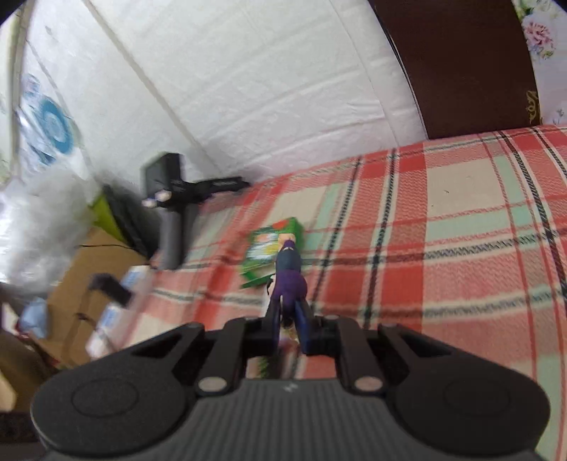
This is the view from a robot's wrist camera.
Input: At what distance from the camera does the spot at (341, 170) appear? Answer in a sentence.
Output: The camera is separated from the spot at (341, 170) by 33.5 cm.
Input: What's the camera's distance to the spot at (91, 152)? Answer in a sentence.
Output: From where the picture was taken, the spot at (91, 152) is about 53.4 cm away.
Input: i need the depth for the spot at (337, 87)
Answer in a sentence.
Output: In camera coordinates, the spot at (337, 87) has a depth of 29.5 cm.
